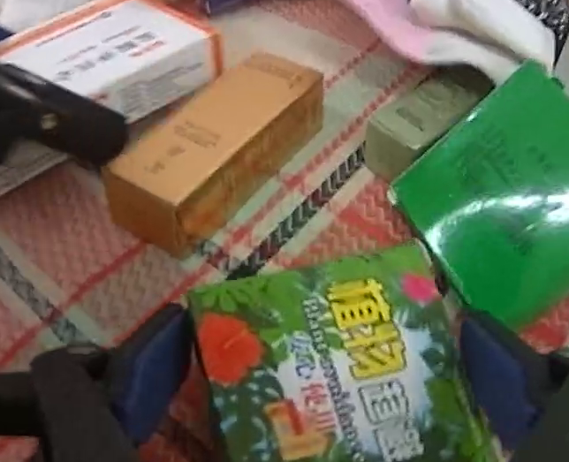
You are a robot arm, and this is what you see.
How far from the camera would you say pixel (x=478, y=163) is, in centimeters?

18.6 centimeters.

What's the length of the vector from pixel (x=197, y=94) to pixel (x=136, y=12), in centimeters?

4.3 centimeters.

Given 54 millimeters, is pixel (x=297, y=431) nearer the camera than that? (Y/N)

N.

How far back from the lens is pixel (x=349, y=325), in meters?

0.135 meters.

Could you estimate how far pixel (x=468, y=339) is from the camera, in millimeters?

124 millimeters.

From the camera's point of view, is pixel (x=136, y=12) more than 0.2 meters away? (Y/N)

Y.

